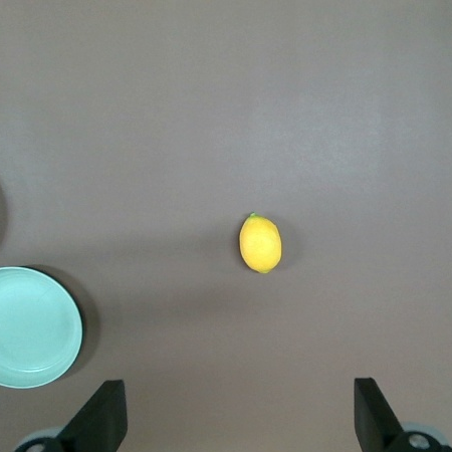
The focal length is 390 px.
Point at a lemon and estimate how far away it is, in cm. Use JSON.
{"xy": [260, 244], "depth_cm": 55.4}
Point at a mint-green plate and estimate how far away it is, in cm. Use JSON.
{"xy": [15, 326], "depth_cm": 61.4}
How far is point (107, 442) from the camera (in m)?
0.131
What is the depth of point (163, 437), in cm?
65.6
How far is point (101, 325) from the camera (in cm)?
62.6
